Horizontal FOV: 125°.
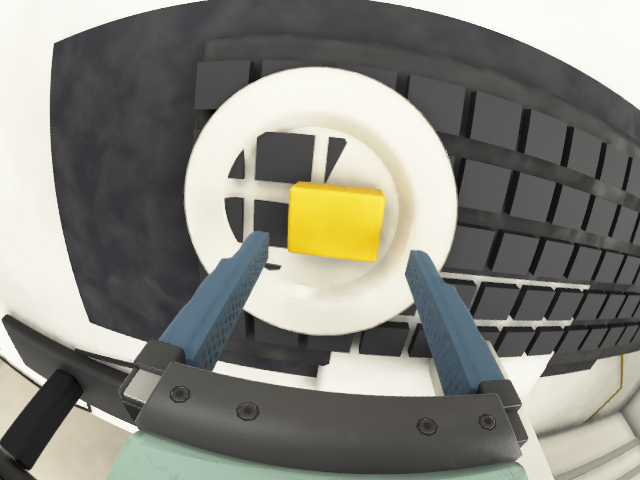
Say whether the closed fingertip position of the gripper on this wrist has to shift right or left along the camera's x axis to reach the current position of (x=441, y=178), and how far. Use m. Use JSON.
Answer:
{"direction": "right", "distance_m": 0.068}

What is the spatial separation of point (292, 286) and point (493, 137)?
0.190 metres

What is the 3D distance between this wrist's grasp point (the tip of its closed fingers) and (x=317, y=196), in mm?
38

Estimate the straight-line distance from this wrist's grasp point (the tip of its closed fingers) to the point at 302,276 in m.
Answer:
0.068

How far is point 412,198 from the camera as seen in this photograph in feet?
0.614

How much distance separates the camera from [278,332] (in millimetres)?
255

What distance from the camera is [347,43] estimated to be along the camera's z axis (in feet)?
0.558

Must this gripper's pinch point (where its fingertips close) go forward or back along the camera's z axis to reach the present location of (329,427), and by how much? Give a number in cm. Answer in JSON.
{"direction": "back", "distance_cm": 11.8}

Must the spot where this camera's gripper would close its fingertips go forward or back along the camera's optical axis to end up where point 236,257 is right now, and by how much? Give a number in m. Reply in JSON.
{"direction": "back", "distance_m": 0.036}

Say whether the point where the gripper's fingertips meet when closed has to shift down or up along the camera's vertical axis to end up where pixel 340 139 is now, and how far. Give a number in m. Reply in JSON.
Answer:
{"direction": "up", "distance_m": 0.075}

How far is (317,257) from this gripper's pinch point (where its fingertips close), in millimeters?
54

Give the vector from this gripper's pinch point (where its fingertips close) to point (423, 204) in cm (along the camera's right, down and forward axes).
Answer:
(5.8, -3.2, 1.8)

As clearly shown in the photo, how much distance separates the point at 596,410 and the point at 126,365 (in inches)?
36.94

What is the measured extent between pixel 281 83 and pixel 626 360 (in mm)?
712

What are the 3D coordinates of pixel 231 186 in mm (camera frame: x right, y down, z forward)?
(-65, -39, 207)

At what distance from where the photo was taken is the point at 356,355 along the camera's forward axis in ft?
0.894

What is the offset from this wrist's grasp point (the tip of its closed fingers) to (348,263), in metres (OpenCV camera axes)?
(0.010, 0.009, 0.050)

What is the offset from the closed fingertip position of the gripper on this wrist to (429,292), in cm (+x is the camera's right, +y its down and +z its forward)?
(3.8, 1.5, -4.5)

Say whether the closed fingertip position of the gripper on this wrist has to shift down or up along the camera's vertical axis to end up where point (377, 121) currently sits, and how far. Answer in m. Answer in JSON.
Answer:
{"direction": "up", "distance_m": 0.082}

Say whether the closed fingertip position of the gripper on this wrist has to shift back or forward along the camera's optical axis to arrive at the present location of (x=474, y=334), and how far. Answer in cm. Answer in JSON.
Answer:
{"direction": "back", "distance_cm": 7.4}
